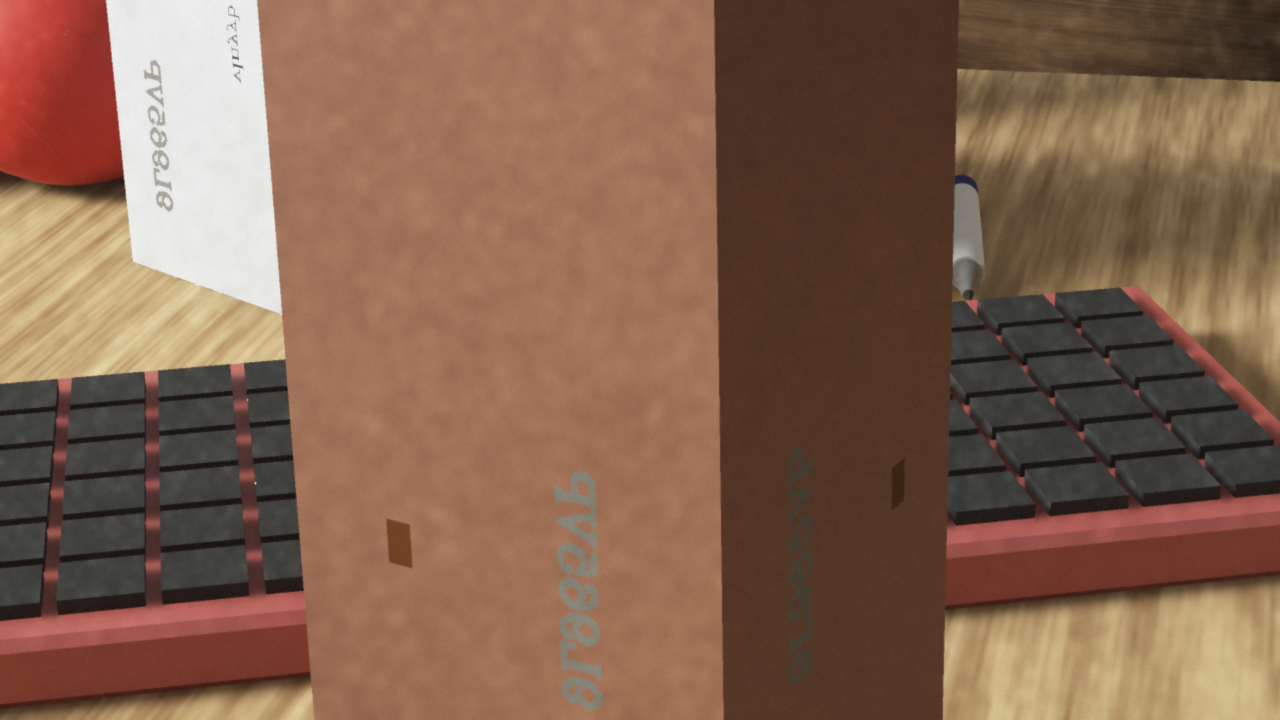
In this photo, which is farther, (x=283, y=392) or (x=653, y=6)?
(x=283, y=392)

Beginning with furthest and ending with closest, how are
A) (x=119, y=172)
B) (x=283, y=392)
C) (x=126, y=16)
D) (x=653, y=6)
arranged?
(x=119, y=172)
(x=126, y=16)
(x=283, y=392)
(x=653, y=6)

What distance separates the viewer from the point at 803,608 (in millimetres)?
350

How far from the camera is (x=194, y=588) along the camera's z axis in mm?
481

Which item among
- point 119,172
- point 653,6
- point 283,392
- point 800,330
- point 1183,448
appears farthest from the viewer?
point 119,172

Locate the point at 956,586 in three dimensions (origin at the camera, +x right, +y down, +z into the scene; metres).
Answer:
(0.061, 0.043, 0.499)

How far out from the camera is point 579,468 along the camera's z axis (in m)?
0.335

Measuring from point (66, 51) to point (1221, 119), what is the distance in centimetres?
34.7

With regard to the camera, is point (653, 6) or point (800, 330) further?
point (800, 330)

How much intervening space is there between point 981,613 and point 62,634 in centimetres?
17.3

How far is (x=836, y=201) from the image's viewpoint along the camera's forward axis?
33.7 centimetres

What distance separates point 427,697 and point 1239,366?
307 millimetres

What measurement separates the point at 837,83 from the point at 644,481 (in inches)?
2.22

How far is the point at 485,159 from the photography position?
32.6 centimetres

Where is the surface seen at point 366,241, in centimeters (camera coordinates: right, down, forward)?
(-3.6, -1.6, 34.1)

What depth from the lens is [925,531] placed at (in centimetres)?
38.2

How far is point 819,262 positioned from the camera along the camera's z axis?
33.6 centimetres

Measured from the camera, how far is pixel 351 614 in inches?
14.39

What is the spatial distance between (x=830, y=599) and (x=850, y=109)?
2.71 inches

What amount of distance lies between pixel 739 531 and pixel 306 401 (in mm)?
66

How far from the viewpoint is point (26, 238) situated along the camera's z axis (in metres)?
0.721

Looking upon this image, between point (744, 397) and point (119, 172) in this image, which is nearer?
point (744, 397)

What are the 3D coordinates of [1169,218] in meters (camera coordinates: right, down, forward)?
(0.145, -0.039, 0.714)
